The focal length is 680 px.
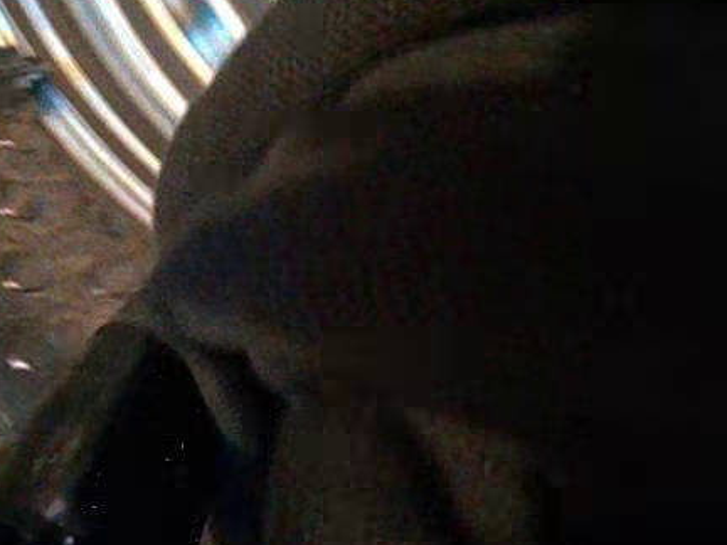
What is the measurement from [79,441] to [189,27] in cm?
33.8

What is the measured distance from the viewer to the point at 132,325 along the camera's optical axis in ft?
0.250

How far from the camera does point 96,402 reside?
6.6cm

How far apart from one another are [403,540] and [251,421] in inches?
0.88

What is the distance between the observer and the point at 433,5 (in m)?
0.062

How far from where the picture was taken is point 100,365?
0.070 m

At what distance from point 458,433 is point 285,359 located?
18mm

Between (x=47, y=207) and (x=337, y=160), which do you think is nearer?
(x=337, y=160)

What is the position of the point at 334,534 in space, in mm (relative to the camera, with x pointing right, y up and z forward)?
(-3, -24, 61)

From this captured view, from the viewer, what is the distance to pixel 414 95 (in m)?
0.061

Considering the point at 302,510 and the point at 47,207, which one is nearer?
the point at 302,510

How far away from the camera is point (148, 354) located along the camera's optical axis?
73 mm

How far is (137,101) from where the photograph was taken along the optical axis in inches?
14.27

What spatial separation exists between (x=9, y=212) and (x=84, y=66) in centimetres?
8.6

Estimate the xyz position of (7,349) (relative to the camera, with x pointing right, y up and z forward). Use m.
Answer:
(-0.160, -0.035, 0.308)

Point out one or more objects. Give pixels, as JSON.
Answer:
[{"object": "dark knit garment", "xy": [561, 318]}]

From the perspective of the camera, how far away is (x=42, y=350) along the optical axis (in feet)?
1.033

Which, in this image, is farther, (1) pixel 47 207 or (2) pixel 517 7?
(1) pixel 47 207
